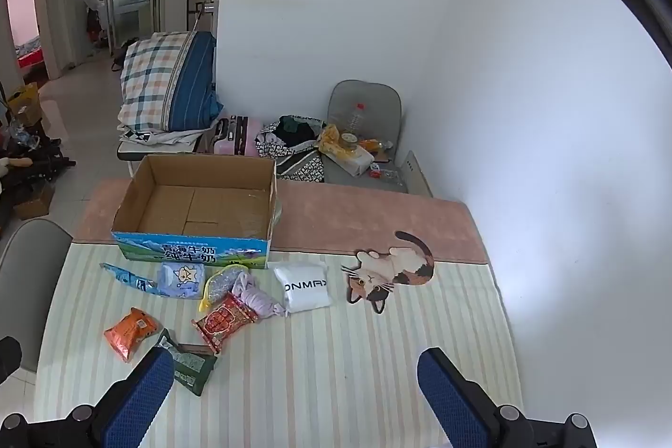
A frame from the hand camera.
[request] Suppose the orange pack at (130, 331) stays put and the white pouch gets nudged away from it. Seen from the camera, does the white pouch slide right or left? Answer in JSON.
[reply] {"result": "right"}
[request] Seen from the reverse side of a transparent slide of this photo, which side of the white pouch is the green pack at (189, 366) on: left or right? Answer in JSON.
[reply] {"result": "right"}
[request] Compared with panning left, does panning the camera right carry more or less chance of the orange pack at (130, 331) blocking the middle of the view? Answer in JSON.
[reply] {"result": "less"}
